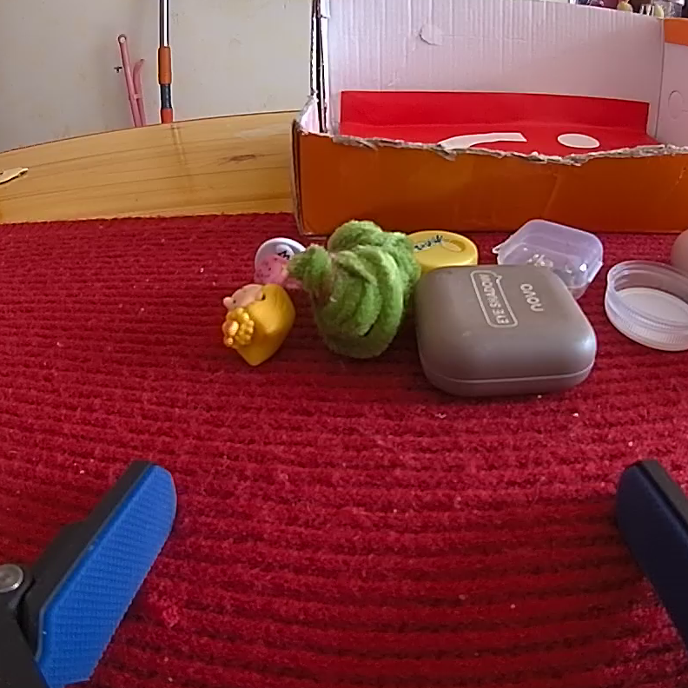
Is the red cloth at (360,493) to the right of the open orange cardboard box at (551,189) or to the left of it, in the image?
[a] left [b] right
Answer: [a]
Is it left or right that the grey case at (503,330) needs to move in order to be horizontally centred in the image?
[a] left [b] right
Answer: [a]
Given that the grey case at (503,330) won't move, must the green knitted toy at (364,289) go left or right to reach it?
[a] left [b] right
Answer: [b]
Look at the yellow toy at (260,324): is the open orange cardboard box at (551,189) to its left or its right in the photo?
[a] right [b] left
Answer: [a]
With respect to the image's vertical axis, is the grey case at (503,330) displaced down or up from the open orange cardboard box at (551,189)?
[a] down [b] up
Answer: [a]
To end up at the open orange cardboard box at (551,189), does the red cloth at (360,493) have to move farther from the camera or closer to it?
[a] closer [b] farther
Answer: [b]
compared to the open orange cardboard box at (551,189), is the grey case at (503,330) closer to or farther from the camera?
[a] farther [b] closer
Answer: [b]
